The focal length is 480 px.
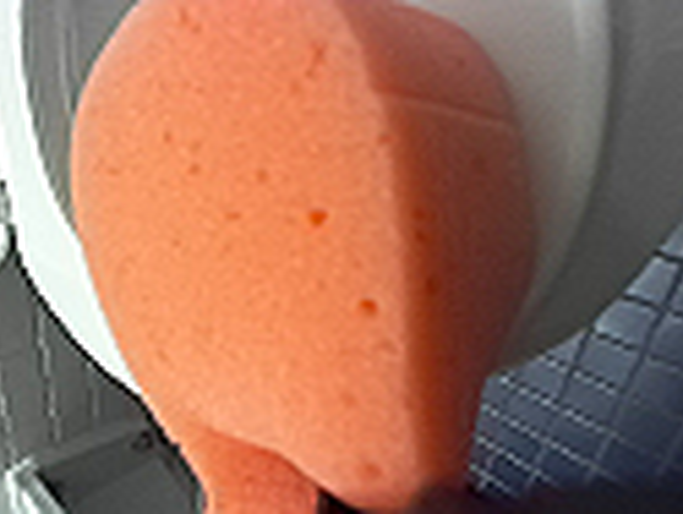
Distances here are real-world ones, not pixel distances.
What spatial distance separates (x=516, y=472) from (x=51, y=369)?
75.4 cm

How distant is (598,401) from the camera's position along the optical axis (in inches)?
22.24

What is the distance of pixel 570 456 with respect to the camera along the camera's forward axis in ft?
1.967

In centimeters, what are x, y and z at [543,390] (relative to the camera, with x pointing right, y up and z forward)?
(24.0, -16.1, 59.9)

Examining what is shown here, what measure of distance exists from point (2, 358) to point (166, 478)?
0.472 metres

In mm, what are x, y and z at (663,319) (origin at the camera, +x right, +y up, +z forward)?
(315, -62, 506)

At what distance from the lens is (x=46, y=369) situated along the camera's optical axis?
779 mm

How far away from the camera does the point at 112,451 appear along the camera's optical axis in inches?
35.73

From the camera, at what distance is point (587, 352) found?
0.558m

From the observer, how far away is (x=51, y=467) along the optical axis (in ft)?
2.672

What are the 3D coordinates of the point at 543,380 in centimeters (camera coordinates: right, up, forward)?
(23.8, -14.7, 59.6)

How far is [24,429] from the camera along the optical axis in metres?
0.779

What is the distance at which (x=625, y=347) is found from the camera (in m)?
0.533

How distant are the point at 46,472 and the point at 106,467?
0.126 meters

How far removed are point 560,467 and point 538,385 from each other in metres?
0.106

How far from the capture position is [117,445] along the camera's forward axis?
916 mm

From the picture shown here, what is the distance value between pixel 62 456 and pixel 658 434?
916 millimetres
